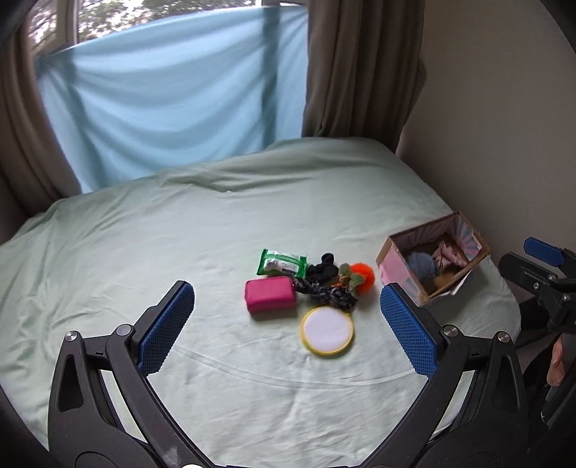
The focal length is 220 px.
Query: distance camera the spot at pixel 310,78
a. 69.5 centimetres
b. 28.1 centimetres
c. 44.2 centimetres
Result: a.
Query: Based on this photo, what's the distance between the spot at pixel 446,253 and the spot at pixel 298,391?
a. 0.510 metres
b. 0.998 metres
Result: a.
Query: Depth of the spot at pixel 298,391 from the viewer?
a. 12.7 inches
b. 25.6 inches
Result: a.
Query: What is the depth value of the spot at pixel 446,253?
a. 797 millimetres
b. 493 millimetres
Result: b.
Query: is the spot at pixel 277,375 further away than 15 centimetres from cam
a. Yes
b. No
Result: a.
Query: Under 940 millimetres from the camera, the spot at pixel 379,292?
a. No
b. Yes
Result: b.
